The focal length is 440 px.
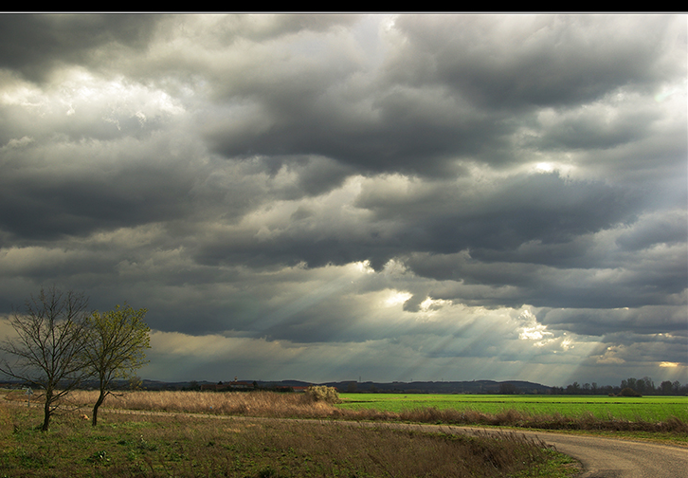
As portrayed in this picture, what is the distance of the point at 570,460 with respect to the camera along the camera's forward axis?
69.7 ft

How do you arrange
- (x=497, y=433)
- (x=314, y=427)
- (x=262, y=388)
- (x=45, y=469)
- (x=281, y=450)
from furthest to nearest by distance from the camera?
1. (x=262, y=388)
2. (x=314, y=427)
3. (x=497, y=433)
4. (x=281, y=450)
5. (x=45, y=469)

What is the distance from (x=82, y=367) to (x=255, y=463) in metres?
14.1

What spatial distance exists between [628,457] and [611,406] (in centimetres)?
5223

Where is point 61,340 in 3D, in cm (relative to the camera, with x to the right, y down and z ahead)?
(-1716, 620, 2659)

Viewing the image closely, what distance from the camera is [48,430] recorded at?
1086 inches

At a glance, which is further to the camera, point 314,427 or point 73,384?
point 314,427

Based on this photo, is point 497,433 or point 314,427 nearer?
point 497,433

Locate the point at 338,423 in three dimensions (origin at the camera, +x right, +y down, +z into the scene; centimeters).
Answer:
(-51, 1757, 4188)

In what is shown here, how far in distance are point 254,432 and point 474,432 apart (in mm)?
15863

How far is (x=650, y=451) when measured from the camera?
22.8 metres

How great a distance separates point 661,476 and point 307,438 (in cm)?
1897

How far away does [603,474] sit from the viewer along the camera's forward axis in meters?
17.8

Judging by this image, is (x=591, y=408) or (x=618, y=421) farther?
(x=591, y=408)

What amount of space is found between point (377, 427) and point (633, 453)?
19716mm

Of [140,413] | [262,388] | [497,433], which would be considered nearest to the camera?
[497,433]

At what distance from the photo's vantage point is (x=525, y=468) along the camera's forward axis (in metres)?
21.3

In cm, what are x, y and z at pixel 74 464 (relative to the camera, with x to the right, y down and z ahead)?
(-1230, 1028, 1989)

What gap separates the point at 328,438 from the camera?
29.3m

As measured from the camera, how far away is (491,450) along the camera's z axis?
25.1 meters

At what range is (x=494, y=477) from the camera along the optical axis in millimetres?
20829

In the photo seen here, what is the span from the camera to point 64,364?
26.8 meters

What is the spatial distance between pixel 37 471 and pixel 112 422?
60.5 ft
